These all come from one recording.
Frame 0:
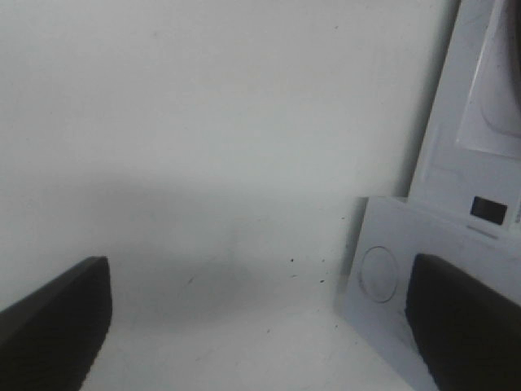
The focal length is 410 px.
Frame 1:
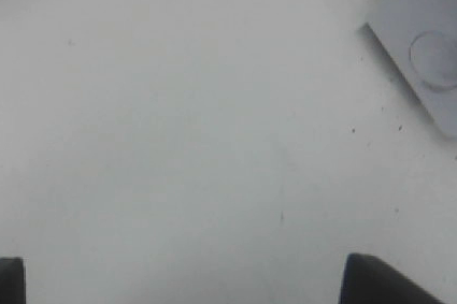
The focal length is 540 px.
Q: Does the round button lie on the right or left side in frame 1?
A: right
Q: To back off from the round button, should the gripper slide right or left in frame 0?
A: left
